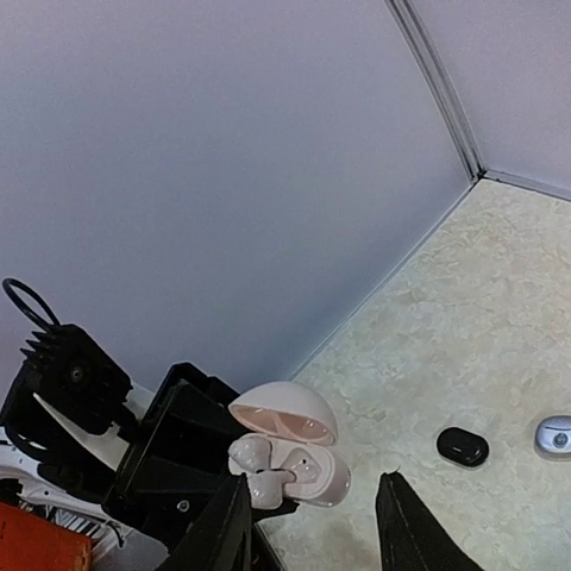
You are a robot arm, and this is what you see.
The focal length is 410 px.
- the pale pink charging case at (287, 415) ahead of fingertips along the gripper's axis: 0.042 meters.
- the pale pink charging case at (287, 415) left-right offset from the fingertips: Left by 0.008 meters.
